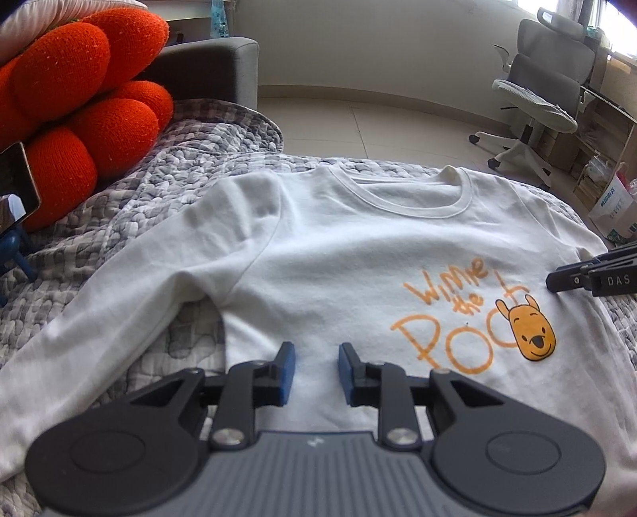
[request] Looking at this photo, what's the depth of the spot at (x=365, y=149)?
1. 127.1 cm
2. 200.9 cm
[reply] 1
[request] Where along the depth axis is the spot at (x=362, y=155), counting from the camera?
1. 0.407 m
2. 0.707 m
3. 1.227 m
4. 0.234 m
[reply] 3
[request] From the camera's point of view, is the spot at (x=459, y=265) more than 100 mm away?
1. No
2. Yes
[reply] 2
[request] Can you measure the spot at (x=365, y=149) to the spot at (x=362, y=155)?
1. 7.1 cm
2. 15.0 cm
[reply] 1
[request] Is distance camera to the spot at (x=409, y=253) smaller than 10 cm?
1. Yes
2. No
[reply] 2
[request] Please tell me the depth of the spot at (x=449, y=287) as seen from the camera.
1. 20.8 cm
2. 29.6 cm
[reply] 1
